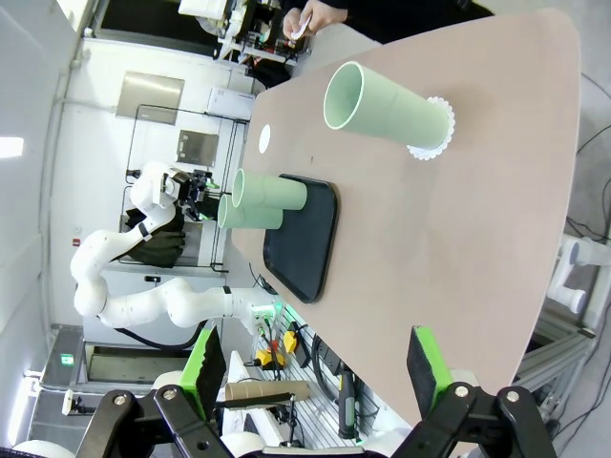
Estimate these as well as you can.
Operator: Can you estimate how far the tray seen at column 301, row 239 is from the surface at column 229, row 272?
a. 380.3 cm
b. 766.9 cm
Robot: a
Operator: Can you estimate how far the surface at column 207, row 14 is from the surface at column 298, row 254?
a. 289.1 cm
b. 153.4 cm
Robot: a
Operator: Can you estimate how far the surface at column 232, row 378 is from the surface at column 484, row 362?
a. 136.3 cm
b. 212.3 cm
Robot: a
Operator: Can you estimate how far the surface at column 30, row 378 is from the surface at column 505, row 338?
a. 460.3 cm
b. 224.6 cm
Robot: a
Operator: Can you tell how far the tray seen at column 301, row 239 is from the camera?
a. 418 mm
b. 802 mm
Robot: b
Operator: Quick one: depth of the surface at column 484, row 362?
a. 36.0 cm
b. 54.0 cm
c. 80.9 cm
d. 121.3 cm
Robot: a
